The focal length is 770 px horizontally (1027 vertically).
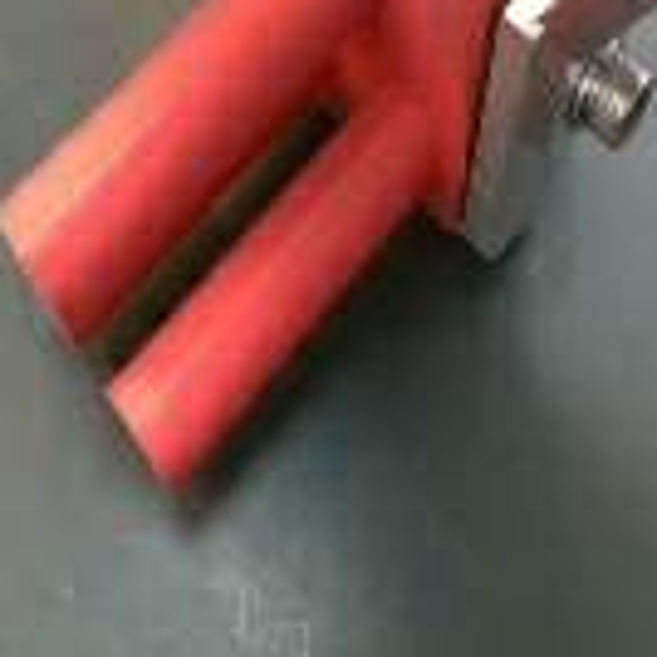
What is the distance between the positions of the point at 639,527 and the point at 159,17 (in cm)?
12.4

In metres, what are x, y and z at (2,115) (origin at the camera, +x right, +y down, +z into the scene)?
(-0.069, -0.034, 0.160)

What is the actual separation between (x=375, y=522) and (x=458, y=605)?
0.65 inches

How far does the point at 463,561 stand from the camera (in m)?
0.127

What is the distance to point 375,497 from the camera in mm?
131

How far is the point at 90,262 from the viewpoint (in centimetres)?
11.5

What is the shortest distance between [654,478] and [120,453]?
0.091 metres

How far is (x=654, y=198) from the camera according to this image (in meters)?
0.149

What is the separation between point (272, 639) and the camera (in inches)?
4.87

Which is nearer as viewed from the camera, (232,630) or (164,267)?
(232,630)

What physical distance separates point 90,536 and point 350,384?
0.157 ft

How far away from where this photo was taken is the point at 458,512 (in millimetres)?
130

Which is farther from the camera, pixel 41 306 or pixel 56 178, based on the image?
pixel 41 306

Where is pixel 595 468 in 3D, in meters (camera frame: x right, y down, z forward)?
(0.045, 0.018, 0.132)

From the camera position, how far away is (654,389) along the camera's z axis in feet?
0.446

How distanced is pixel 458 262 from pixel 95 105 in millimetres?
79

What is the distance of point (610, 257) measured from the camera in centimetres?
14.5

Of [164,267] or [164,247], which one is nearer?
[164,247]

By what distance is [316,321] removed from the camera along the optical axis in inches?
5.41

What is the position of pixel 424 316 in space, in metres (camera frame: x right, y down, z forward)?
(0.018, -0.002, 0.142)
